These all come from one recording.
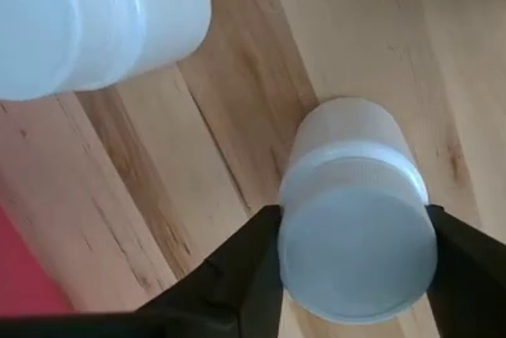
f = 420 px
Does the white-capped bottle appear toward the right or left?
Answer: Right.
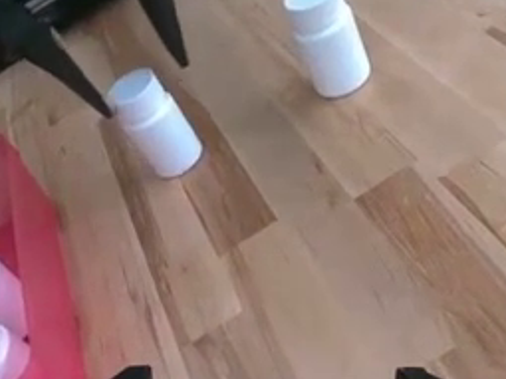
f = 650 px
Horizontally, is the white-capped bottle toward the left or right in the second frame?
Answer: Left.
